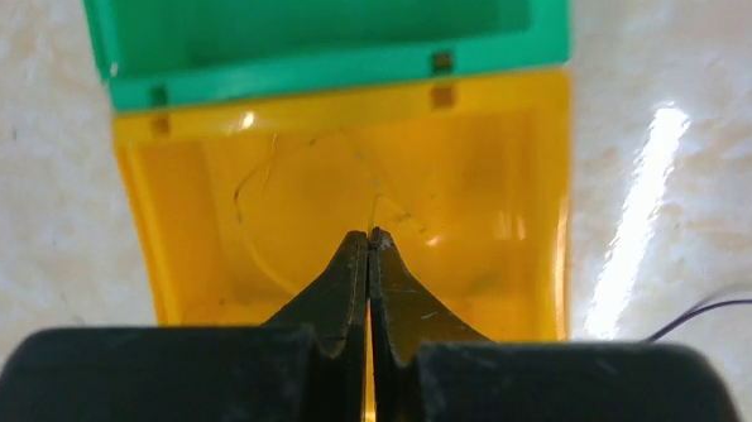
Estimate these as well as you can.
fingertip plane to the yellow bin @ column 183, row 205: 5.3 cm
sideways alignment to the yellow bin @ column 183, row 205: left: 8.4 cm
